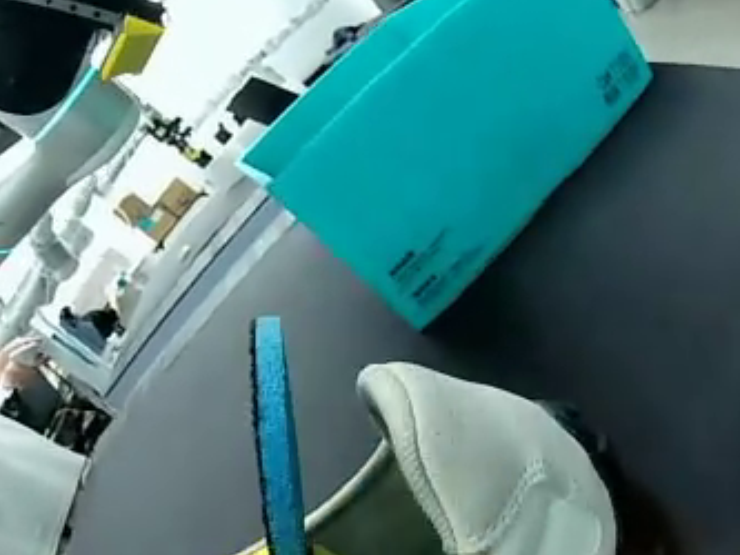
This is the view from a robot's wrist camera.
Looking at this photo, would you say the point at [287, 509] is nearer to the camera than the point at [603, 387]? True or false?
true
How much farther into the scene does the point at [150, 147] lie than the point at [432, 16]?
345.9 centimeters
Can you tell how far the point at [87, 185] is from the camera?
196.6 centimeters
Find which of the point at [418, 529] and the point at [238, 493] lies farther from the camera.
the point at [238, 493]
